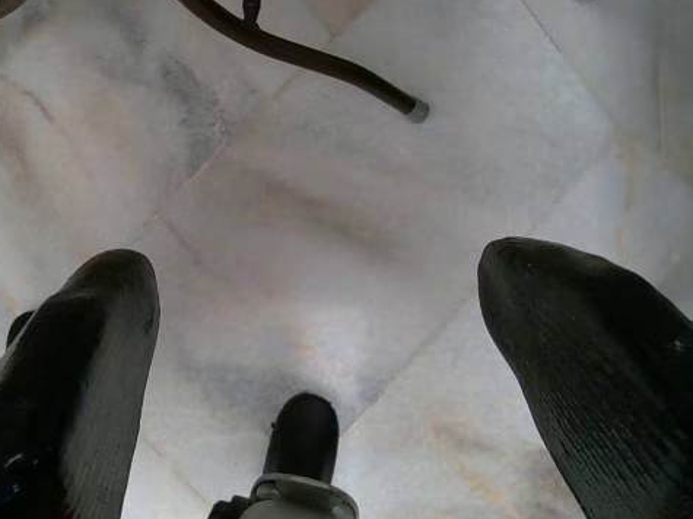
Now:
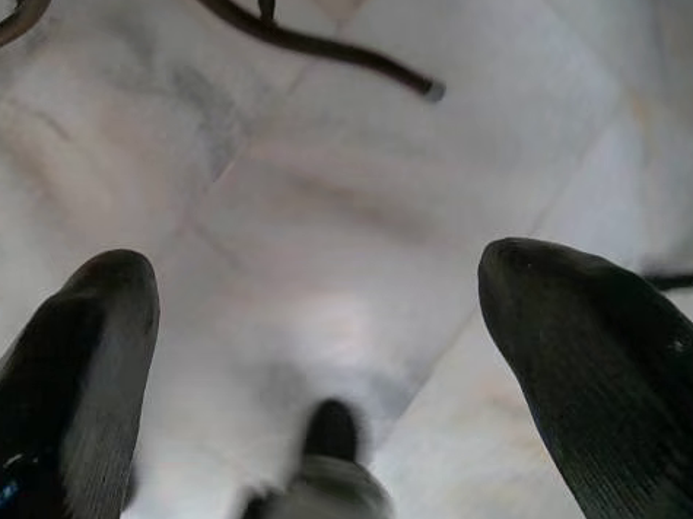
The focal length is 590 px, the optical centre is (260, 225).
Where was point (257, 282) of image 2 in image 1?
[219, 282]
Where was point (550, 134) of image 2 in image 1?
[531, 167]
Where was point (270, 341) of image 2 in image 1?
[224, 343]
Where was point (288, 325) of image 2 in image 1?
[243, 329]
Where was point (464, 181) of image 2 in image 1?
[438, 205]
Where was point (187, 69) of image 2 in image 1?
[176, 63]
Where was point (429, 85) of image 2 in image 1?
[413, 105]
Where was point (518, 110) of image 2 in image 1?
[502, 139]
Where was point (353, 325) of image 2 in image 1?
[309, 336]
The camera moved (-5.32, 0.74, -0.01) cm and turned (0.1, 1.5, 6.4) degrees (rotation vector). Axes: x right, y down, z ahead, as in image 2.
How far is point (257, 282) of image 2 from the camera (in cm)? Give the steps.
Same point in image 1: (219, 282)
Lens distortion: small
Corrected for the turn = (219, 282) rotated by (-0.1, -1.5, -6.4) degrees = (210, 288)
Shift in x = 210 − 257 = -47 px
Pixels from centre = 210 − 260 = -50 px
Depth = (focal length × move right − pixels from centre × move ahead) ÷ shift = (590 × (-5.32) − (-50) × (-0.01)) ÷ (-47) = (-3138.8 − 0.5) ÷ (-47) = -3139.3 ÷ (-47) = 66.8 cm
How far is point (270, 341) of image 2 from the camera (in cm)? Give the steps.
Same point in image 1: (224, 343)
Lens distortion: small
Corrected for the turn = (224, 343) rotated by (-0.1, -1.5, -6.4) degrees = (222, 348)
Shift in x = 222 − 270 = -48 px
Pixels from centre = 222 − 260 = -38 px
Depth = (focal length × move right − pixels from centre × move ahead) ÷ shift = (590 × (-5.32) − (-38) × (-0.01)) ÷ (-48) = (-3138.8 − 0.38) ÷ (-48) = -3139.18 ÷ (-48) = 65.4 cm
